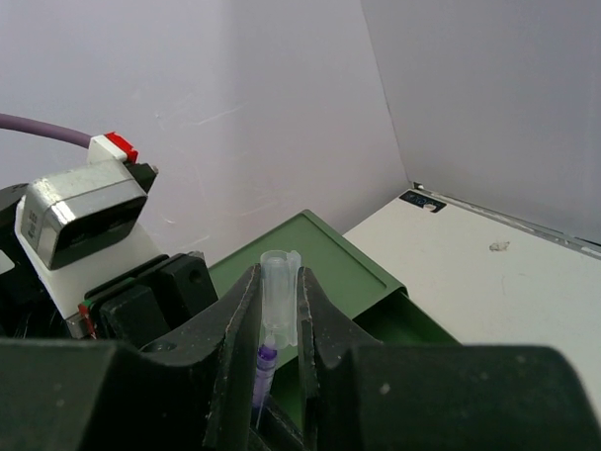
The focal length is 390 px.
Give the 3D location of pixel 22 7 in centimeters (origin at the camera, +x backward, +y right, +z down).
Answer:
(-49.6, -35.8, -28.0)

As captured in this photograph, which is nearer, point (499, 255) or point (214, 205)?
point (499, 255)

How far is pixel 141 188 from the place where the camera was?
0.566 ft

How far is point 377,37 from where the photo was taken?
0.725 meters

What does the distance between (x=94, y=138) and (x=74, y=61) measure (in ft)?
1.487

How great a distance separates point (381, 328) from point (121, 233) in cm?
28.1

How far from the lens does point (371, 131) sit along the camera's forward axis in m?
0.811

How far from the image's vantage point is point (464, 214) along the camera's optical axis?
72.7cm

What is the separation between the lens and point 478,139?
664mm

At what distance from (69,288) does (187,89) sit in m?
0.516

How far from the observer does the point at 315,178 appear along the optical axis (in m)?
0.789

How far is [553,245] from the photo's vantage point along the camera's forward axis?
23.31 inches

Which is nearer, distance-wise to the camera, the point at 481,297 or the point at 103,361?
the point at 103,361

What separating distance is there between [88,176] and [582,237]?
69.0 centimetres

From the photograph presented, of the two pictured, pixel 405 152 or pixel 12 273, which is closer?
pixel 12 273

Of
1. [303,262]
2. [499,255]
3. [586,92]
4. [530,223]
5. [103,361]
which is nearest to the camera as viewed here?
[103,361]

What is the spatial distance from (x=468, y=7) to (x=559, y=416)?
648mm

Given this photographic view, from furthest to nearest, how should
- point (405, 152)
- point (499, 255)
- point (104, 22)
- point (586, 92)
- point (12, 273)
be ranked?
1. point (405, 152)
2. point (499, 255)
3. point (104, 22)
4. point (586, 92)
5. point (12, 273)

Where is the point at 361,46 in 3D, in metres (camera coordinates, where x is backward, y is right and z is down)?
(-0.735, 0.115, -0.336)

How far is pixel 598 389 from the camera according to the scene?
0.416 meters

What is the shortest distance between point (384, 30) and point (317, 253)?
489 millimetres

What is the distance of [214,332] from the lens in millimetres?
84

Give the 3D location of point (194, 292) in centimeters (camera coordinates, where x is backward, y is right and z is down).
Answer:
(-19.8, -5.5, 3.4)
